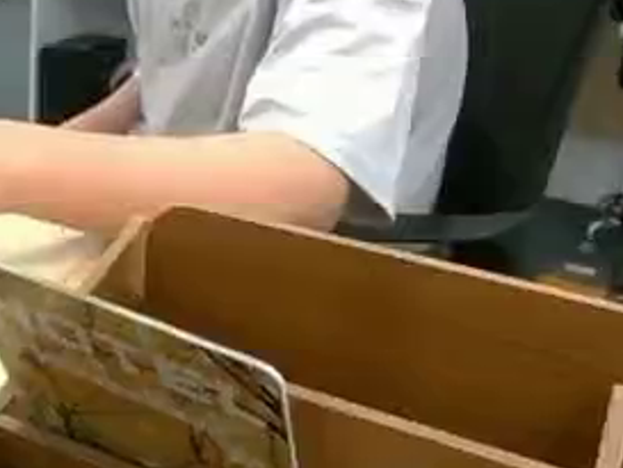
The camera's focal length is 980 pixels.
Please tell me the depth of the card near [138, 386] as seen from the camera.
14.3 cm
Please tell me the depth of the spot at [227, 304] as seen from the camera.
20.8 cm
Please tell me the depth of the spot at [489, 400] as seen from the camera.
19.1 cm
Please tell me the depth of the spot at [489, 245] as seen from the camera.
81.6 cm
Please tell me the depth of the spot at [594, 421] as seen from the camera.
18.4 cm
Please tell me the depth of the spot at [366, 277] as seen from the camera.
19.3 cm
